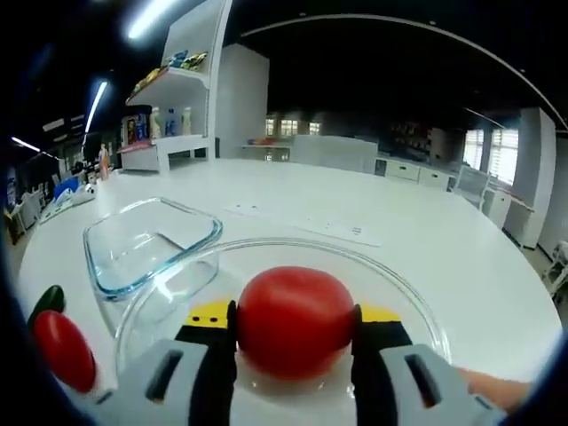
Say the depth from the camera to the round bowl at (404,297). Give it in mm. Maybe 158 millimeters.
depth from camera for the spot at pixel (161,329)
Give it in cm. Depth: 10.7 centimeters.
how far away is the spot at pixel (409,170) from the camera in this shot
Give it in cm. Close to 180.7 centimeters.
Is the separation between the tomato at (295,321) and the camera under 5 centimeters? no
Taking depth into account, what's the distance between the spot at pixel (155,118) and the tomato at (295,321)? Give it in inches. approx 42.0 inches
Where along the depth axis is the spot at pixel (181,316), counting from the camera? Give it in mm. It's roughly 126 millimeters from the lens.
